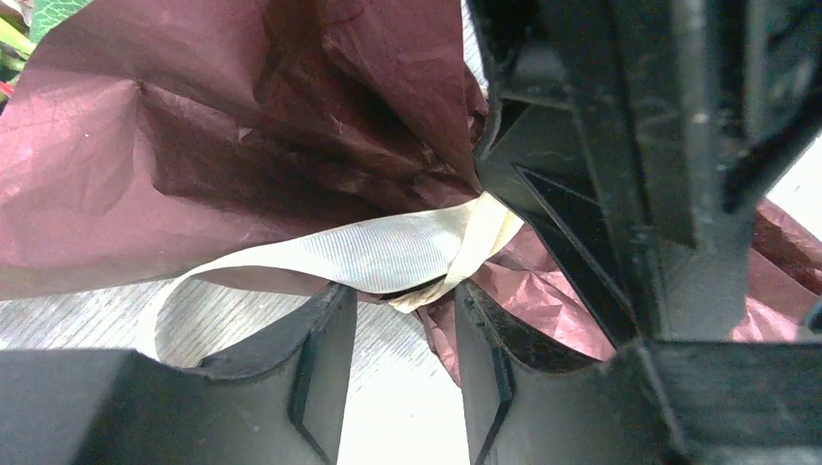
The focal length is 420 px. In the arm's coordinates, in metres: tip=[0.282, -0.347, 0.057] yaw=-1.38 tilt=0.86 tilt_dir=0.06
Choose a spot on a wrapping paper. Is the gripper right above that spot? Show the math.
Wrapping paper: pixel (224, 126)
Spot straight below the gripper: (403, 285)
Error right in the image: about -0.053 m
Error up in the image: about 0.049 m
Image right, in the arm's axes = (cos(yaw), sin(yaw)) = (cos(-1.38), sin(-1.38)) = (0.190, -0.982)
Image up, in the arm's axes = (-sin(yaw), cos(yaw)) = (0.982, 0.190)
Move = error right * image right + error up * image up = -0.053 * (0.190, -0.982) + 0.049 * (0.982, 0.190) = (0.038, 0.061) m
Goal = tip + move = (0.282, -0.347) + (0.038, 0.061) = (0.320, -0.286) m
Length of the move = sqrt(0.038^2 + 0.061^2) = 0.072 m
Lined up (within 0.02 m)? 0.072 >= 0.02, so no
